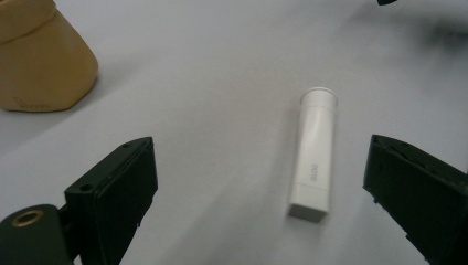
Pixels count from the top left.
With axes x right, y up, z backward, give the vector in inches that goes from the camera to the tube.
[1.8, -0.6, -5.2]
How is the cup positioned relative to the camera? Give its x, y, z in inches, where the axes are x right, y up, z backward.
[-5.2, 1.9, -6.3]
